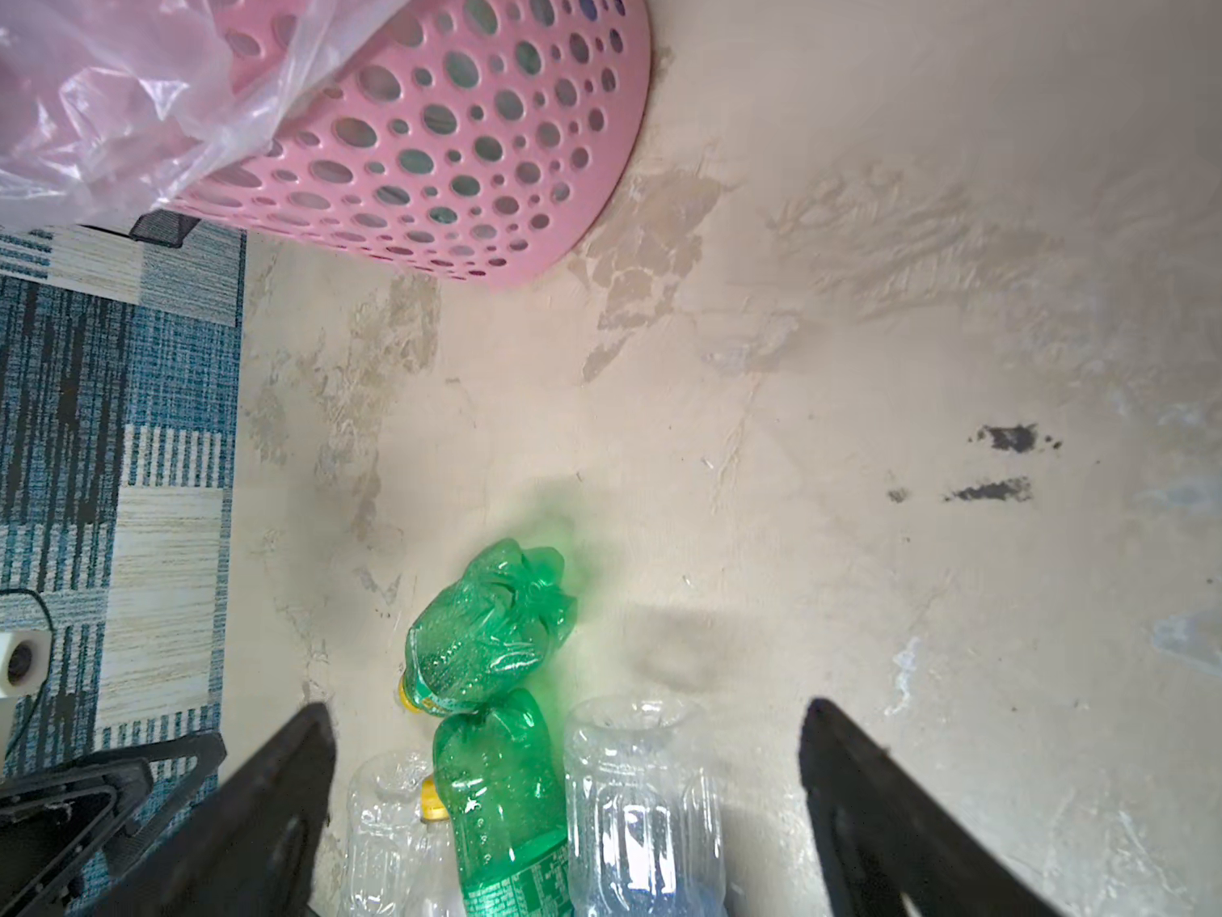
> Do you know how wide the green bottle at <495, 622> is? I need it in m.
0.063 meters
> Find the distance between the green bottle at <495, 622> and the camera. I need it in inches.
9.8 inches
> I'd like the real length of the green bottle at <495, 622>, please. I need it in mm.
118 millimeters
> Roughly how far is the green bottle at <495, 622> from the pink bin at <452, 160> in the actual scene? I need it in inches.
7.6 inches
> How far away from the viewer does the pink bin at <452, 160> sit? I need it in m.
0.234 meters
